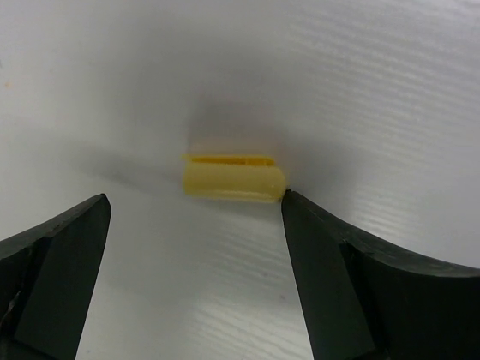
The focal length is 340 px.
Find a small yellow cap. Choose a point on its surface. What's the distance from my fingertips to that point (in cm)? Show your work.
Where the fingertips would meet: pixel (195, 200), depth ≈ 14.9 cm
Small yellow cap: pixel (233, 181), depth ≈ 14.1 cm
Ahead = object depth - fingertip depth = 14.1 - 14.9 = -0.8 cm
Right of the fingertips ≈ 1.6 cm
Down from the fingertips ≈ -0.9 cm
Straight-line distance = √(ahead² + right² + down²) = √((-0.8)² + 1.6² + (-0.9)²) = 2.0 cm
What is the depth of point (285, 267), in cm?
16.1
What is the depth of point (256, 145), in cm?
14.4
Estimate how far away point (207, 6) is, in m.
0.131
